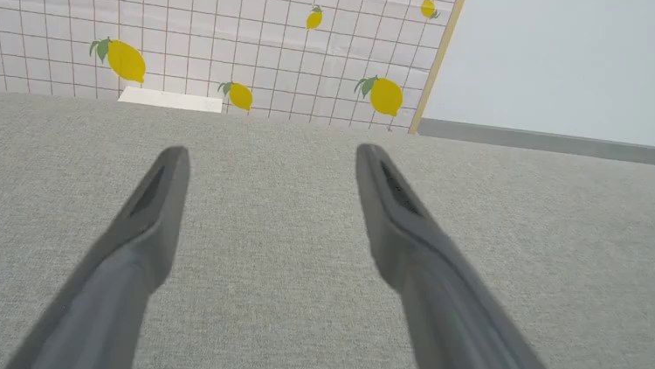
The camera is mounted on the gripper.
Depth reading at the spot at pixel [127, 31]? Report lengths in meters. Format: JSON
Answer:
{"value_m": 0.810}
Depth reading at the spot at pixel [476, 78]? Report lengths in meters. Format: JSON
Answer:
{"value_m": 1.212}
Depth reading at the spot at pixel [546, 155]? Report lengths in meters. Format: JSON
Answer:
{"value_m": 0.549}
